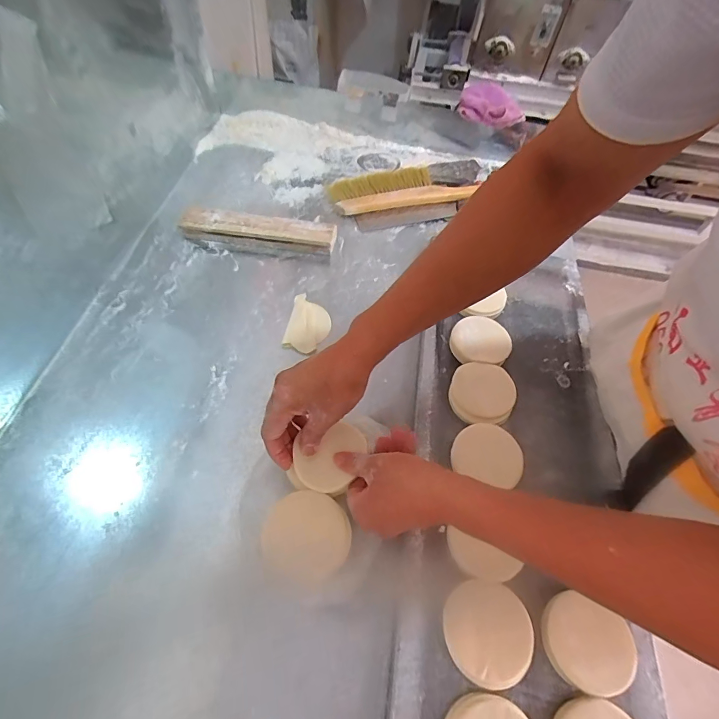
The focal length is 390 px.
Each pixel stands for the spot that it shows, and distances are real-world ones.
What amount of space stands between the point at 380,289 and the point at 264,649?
51.4 centimetres

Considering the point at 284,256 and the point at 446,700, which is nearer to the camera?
the point at 446,700

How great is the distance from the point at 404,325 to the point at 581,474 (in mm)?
327

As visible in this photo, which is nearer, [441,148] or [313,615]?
[313,615]

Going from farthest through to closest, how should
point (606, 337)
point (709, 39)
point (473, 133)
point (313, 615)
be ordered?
point (473, 133) > point (606, 337) > point (313, 615) > point (709, 39)

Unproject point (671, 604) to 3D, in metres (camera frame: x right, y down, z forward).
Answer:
(0.200, 0.157, 0.247)

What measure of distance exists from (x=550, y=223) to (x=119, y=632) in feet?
1.903

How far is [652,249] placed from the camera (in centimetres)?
213.4

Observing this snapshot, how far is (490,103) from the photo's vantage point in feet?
2.777

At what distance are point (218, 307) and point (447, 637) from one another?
0.540 meters

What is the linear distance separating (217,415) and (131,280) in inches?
12.04

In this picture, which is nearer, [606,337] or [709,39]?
[709,39]

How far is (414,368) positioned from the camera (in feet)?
1.894

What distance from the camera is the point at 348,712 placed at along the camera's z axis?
37.2cm

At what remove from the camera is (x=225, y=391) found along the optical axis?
1.785 ft

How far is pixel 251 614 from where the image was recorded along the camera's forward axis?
407 mm

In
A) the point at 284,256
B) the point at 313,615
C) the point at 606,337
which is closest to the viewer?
the point at 313,615

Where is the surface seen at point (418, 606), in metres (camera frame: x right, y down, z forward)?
(0.062, 0.261, 0.408)

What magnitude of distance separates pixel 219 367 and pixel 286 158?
1.841ft

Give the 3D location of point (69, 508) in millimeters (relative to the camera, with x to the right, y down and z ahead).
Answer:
(-341, 176, 454)

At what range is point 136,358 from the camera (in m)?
0.557

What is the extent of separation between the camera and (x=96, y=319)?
598 mm

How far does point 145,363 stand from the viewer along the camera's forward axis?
55.2 centimetres
